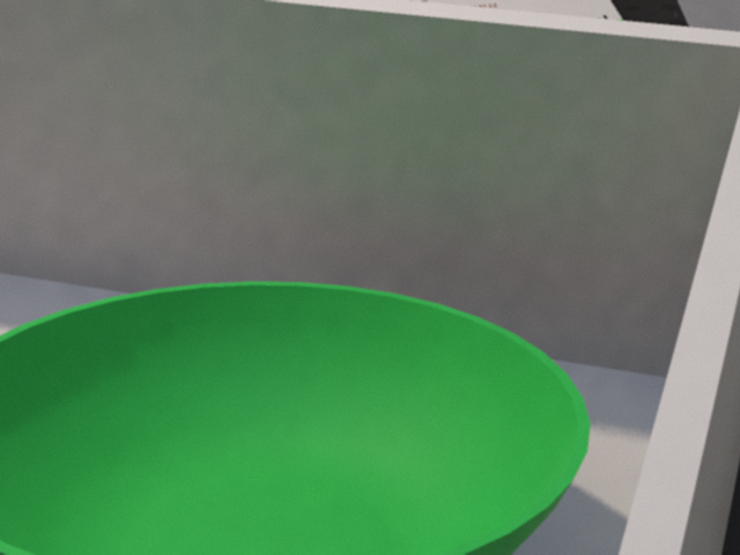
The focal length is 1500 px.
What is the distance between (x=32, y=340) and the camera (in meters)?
0.420

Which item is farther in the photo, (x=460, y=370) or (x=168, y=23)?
(x=168, y=23)

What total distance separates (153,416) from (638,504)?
205mm

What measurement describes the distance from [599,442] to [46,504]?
165 millimetres

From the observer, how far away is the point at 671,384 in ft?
0.942

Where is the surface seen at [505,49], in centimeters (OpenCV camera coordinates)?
(3.9, -6.6, 43.3)

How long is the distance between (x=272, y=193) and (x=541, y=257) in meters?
0.090

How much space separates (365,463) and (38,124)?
0.170 metres

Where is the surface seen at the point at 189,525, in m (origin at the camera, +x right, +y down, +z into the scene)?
(-0.048, 0.065, 0.397)

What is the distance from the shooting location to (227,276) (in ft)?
1.688

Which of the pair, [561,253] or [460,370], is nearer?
[460,370]

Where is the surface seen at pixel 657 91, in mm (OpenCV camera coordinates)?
(82, -53, 425)

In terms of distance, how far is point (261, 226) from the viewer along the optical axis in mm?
498

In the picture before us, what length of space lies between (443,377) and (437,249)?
0.203 ft

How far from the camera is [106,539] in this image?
39.0cm

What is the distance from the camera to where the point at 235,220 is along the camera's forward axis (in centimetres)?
50.0

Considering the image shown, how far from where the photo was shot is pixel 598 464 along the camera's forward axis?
0.445 m

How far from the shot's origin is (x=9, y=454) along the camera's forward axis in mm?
397

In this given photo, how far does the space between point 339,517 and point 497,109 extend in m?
0.131

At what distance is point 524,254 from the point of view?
47.0 cm
